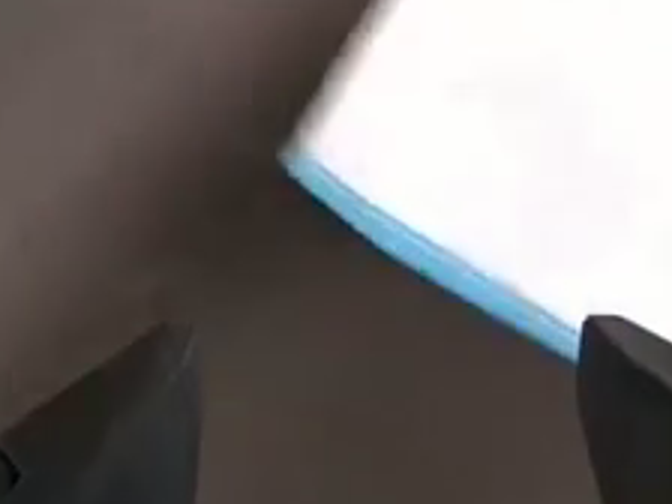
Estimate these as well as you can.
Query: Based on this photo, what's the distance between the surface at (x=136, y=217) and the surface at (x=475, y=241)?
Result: I'd say 2.9 inches.
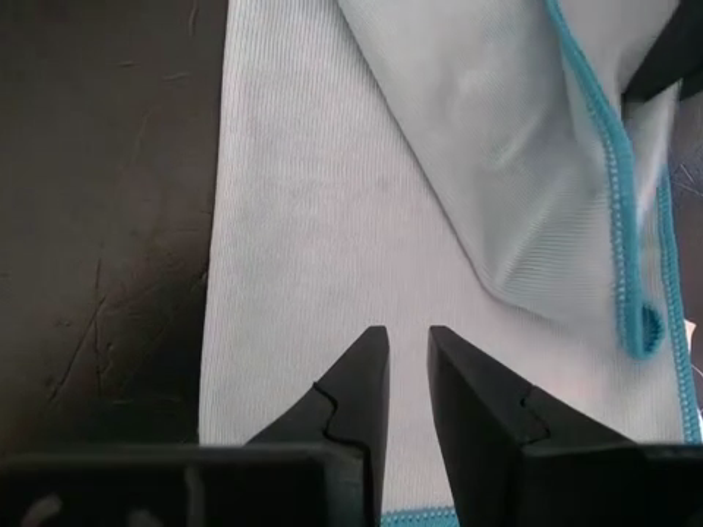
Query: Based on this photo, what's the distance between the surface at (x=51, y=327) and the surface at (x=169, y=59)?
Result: I'd say 3.2 inches.
